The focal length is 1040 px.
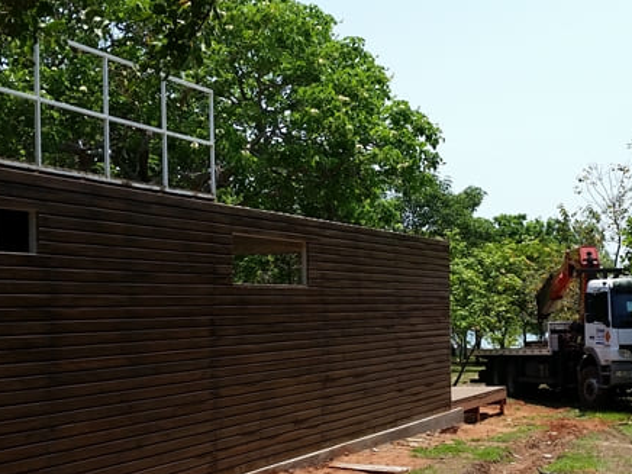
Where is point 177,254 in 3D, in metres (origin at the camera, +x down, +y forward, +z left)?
(0.19, 11.26, 1.46)

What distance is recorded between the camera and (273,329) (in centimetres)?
1303

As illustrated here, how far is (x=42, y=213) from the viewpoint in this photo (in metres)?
9.39

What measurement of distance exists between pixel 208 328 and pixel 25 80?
14238 mm

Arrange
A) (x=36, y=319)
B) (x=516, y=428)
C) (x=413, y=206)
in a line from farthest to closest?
(x=413, y=206)
(x=516, y=428)
(x=36, y=319)

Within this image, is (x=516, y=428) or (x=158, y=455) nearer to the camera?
(x=158, y=455)

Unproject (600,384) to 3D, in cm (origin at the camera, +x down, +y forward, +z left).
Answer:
(309, 2129, -596)

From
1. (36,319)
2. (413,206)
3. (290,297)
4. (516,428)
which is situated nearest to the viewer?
(36,319)

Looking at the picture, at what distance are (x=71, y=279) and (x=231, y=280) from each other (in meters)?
2.84

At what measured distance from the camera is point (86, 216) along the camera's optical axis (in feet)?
32.5

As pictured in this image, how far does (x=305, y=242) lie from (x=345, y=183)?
39.9ft

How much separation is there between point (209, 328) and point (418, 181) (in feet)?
54.2

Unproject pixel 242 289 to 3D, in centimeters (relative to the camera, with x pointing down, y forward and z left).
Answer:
(62, 1247, 86)

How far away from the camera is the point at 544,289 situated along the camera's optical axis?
2645 centimetres

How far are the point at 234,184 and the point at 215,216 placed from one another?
596 inches

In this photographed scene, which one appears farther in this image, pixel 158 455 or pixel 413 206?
pixel 413 206

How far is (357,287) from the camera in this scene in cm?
1550

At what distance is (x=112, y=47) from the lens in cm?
2286

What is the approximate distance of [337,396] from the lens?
14.7m

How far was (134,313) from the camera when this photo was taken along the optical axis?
1053cm

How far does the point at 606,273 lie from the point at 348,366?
11.3 meters

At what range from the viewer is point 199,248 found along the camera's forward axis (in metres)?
11.6

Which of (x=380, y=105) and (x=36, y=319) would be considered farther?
(x=380, y=105)
